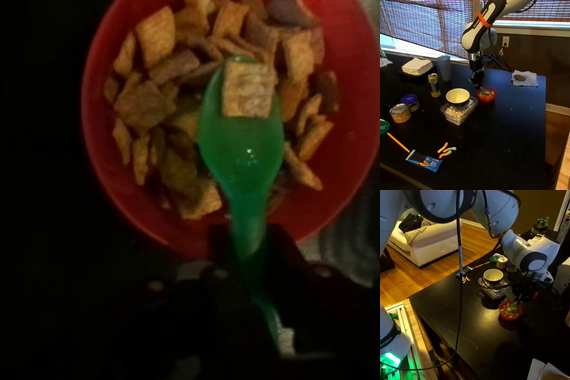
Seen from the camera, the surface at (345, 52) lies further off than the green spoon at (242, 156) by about 3.4 centimeters.
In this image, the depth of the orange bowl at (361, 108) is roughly 19.2 centimeters.
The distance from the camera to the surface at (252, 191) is 15.7 centimeters.
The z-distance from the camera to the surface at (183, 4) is 19.1 centimeters.
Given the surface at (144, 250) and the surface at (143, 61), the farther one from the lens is the surface at (144, 250).
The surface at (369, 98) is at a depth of 18.8 centimeters.
